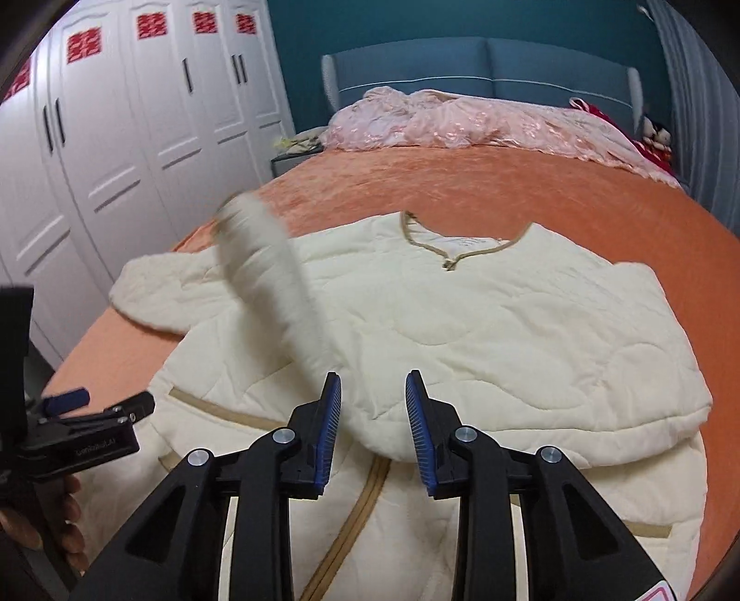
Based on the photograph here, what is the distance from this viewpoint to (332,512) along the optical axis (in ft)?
0.453

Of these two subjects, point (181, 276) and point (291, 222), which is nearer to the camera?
point (181, 276)

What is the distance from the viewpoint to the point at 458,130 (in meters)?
0.956

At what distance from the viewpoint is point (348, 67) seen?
50.06 inches

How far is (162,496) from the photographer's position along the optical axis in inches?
1.71

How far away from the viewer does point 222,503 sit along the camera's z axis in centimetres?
5.5

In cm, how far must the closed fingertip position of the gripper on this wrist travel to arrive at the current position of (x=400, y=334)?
10.6

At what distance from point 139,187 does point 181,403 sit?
4.117ft

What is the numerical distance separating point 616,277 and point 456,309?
205mm

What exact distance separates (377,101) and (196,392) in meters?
1.445

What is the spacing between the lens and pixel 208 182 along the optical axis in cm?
126.9

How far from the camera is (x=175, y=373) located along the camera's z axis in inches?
9.56

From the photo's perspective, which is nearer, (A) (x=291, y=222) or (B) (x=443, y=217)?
(B) (x=443, y=217)

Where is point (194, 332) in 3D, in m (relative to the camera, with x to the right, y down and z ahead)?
(-0.203, 0.025, 0.287)

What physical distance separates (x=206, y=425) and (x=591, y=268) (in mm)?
411

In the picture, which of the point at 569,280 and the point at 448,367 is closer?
the point at 448,367

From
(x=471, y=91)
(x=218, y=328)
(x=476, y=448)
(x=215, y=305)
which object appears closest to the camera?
(x=476, y=448)

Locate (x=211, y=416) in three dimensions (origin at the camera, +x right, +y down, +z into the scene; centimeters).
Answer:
(-13.4, 8.8, 20.3)

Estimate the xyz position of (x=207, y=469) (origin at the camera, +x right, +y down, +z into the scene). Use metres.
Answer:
(-0.041, 0.039, 0.055)

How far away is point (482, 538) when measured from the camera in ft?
0.129

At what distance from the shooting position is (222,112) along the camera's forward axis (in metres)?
1.203

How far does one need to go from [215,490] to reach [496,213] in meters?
0.511

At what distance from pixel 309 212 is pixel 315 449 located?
57.5cm

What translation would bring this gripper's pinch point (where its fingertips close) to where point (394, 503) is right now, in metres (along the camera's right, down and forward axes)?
(0.012, 0.074, 0.010)

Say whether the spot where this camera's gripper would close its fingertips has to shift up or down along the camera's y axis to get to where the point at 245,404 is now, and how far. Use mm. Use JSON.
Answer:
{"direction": "down", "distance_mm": 39}

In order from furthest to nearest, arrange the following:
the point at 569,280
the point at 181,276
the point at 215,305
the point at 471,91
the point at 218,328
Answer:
the point at 471,91 > the point at 181,276 > the point at 215,305 > the point at 218,328 > the point at 569,280

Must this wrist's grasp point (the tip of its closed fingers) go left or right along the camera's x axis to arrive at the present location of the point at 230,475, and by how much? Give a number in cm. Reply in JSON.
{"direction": "left", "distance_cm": 3.7}
